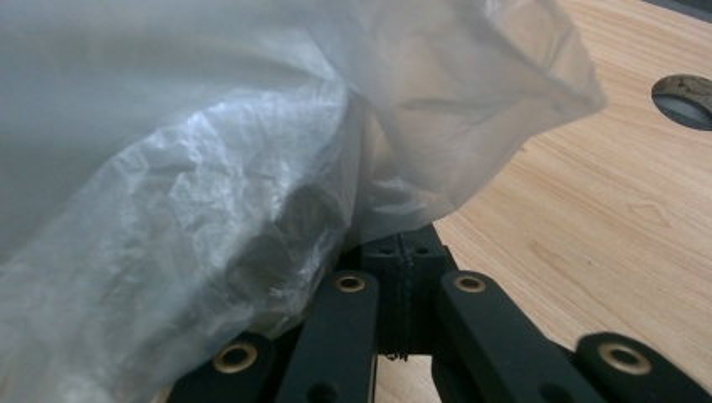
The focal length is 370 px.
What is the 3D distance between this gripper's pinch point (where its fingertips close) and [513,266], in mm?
110

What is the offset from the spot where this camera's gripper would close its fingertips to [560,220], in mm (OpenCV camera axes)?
(104, 4, 88)

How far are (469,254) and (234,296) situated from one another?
0.154m

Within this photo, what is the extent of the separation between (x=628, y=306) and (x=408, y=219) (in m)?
0.151

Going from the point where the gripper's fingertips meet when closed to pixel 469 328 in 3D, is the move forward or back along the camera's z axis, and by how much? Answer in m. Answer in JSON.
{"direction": "back", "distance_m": 0.054}

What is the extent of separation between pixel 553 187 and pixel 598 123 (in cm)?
6.1

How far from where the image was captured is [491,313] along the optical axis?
6.2 cm

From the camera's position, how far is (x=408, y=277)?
0.080 metres

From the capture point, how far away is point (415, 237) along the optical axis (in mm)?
90

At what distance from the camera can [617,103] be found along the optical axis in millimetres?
238

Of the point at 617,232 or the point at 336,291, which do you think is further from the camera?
the point at 617,232

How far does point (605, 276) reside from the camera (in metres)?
0.184

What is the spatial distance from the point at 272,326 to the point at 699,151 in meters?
0.269

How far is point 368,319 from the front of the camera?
0.199 feet

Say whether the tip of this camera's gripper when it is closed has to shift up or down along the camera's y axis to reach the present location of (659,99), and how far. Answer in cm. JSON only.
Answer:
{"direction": "up", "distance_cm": 7.3}

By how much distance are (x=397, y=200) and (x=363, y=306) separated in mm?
37

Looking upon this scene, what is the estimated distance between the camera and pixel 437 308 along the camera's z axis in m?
0.072

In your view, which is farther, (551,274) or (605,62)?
(605,62)

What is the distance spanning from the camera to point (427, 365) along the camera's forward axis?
0.171m

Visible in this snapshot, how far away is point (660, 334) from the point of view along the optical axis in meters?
0.169

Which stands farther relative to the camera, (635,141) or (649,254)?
(635,141)

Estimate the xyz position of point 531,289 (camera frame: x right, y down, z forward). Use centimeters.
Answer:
(8.9, 4.5, 18.4)

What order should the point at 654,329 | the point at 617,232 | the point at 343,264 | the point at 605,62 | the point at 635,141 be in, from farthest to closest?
the point at 605,62, the point at 635,141, the point at 617,232, the point at 654,329, the point at 343,264

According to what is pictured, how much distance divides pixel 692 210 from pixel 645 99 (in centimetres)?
8.2

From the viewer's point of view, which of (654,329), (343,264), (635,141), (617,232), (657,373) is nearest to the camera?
(657,373)

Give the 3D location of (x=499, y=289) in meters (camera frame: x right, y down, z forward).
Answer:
(0.027, 0.017, 0.069)

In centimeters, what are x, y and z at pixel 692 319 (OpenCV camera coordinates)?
(15.9, 5.6, 17.1)
